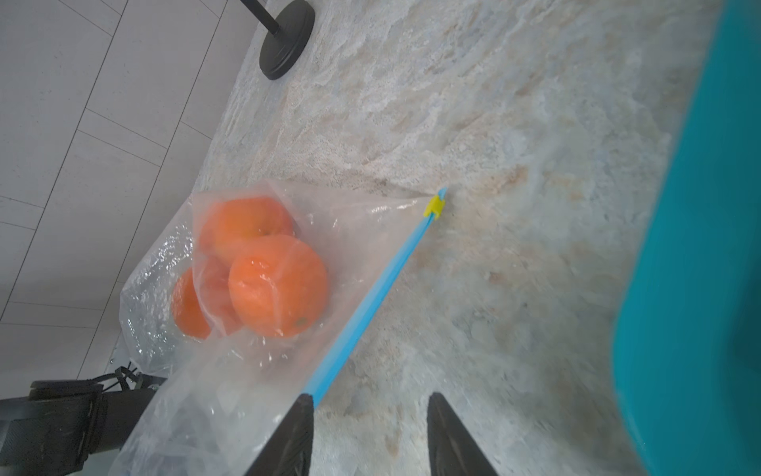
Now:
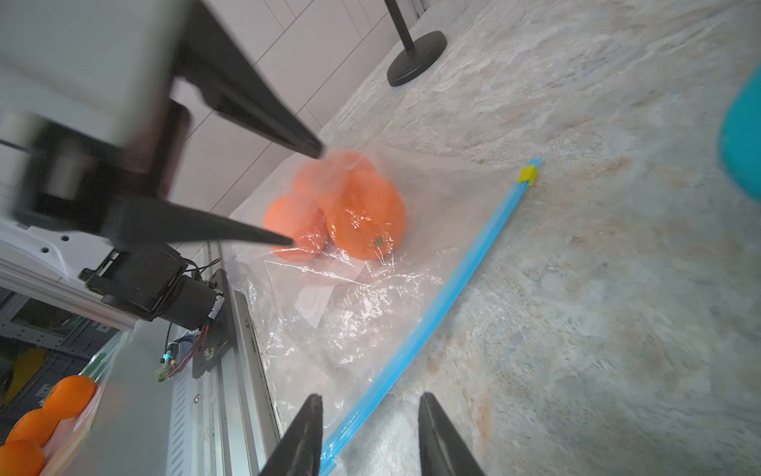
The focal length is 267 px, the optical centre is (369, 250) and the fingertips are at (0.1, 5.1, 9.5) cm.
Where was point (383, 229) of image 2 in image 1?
[303, 305]
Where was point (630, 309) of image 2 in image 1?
[556, 357]
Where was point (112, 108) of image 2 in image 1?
out of view
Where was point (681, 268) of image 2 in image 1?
[593, 302]
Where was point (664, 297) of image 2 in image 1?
[584, 338]
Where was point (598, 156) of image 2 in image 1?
[495, 165]
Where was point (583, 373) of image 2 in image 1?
[528, 438]
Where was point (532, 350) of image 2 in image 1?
[478, 416]
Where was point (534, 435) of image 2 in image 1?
out of view
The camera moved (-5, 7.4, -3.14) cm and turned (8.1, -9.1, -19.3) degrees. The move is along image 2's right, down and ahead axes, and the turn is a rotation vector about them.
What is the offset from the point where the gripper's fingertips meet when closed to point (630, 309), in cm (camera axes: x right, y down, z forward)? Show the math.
Match in image 1: (556, 357)
Lens distortion: small
Without the rotation = (556, 357) rotated by (-8.1, 9.1, 19.3) degrees = (583, 501)
Disparity in y = 501 − 309 = 192 px
Pixels from centre = 501 − 250 = 251 px
Depth = (focal length × move down − pixels from centre × move ahead) ÷ disparity = (267 × 7.4 − 251 × (-3.14)) ÷ 192 = (1975.8 − (-788.14)) ÷ 192 = 2763.94 ÷ 192 = 14.4 cm
Right of the camera ≈ 14.1 cm
Down from the camera ≈ 2.9 cm
Offset = (right, down, depth) − fingertips = (14.1, 2.9, 14.4) − (0.1, 5.1, 9.5) = (14.0, -2.2, 4.9) cm
Would the fingertips close on that exact spot? no
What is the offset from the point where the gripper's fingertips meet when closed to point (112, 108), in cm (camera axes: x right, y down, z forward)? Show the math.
Match in image 1: out of view, so can't triangulate
Estimated depth ≈ 6.5 cm
Right of the camera ≈ -6.3 cm
Down from the camera ≈ -3.2 cm
Offset = (right, down, depth) − fingertips = (-6.3, -3.2, 6.5) − (0.1, 5.1, 9.5) = (-6.4, -8.3, -3.0) cm
Would the fingertips close on that exact spot? no
